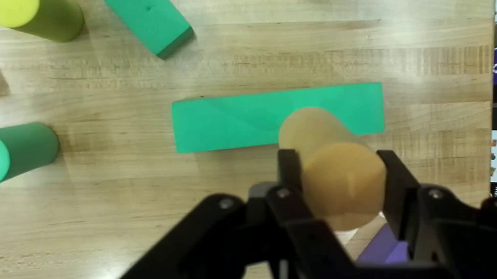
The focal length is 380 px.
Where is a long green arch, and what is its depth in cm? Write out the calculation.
Pixel: (229, 125)
Edge pixels: (173, 127), (383, 106)
Span in pixels = √((383 - 173)² + (127 - 106)²) = 211 px
Actual span ≈ 15.1 cm
Depth = focal length · actual span / span in pixels = 380 · 15.1 / 211 = 27.2 cm
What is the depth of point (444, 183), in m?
0.37
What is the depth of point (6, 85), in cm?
31.9
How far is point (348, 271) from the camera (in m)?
0.08
